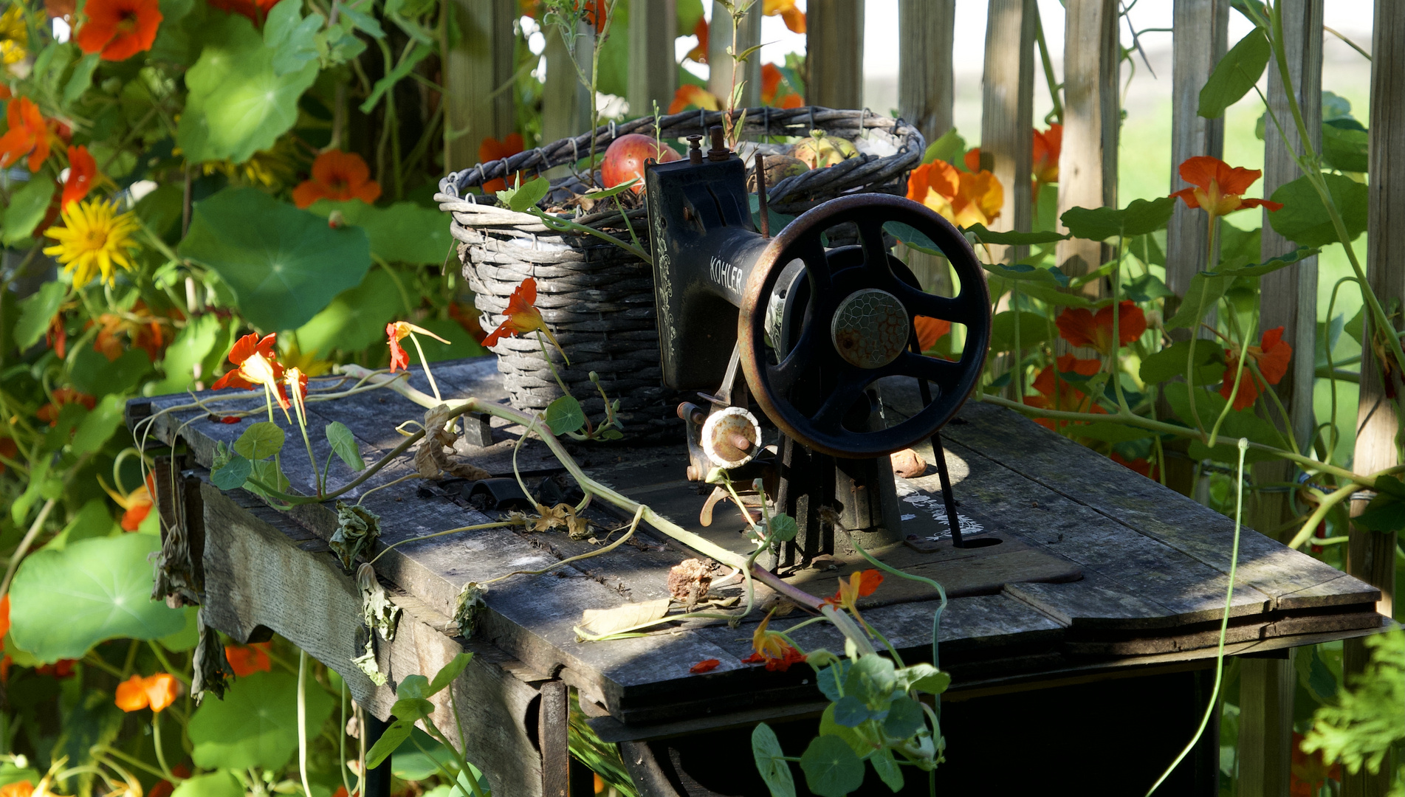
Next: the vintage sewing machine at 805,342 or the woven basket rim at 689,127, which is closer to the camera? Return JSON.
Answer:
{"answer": "vintage sewing machine"}
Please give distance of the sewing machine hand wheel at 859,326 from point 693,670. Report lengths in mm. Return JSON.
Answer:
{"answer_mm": 193}
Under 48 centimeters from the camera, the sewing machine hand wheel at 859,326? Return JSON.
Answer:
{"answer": false}
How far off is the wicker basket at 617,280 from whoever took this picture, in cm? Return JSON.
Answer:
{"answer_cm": 124}
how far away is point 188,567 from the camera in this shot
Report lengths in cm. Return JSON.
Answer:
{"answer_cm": 143}
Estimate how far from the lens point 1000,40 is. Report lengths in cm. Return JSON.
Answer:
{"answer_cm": 156}
